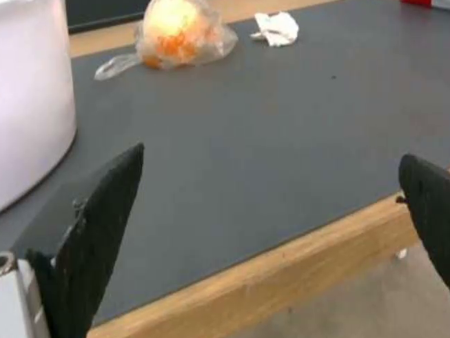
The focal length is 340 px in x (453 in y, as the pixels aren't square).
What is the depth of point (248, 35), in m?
0.442
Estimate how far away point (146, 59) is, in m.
0.378
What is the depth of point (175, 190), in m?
0.203
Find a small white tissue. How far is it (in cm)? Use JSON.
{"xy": [280, 28], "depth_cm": 40.0}
